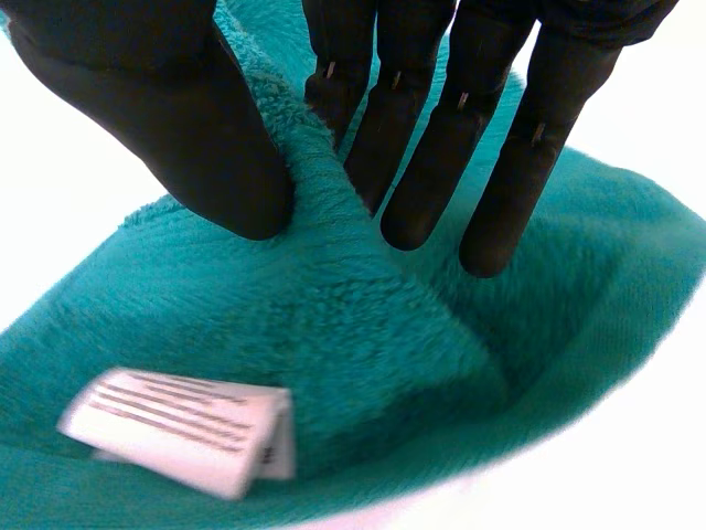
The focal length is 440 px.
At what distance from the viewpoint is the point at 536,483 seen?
0.205 meters

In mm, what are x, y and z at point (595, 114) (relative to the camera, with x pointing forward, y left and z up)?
(309, -176, 105)

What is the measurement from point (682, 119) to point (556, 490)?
0.951ft

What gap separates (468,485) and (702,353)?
0.155 metres

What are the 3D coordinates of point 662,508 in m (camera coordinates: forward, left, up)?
(0.210, -0.152, -0.120)

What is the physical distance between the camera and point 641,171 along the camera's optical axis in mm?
297

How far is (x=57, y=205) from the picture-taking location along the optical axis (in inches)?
8.12

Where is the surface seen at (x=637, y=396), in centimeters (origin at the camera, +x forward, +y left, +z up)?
(22.1, -14.8, -7.0)

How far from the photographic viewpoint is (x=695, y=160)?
1.038ft

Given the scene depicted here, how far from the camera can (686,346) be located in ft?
0.778

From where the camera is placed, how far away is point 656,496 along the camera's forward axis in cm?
21.0

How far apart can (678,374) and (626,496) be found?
0.233 ft

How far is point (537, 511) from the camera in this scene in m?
0.202

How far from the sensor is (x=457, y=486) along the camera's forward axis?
19.8cm

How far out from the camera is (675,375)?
22.9 centimetres

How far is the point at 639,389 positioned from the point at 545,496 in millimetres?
75

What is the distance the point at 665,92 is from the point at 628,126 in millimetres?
51
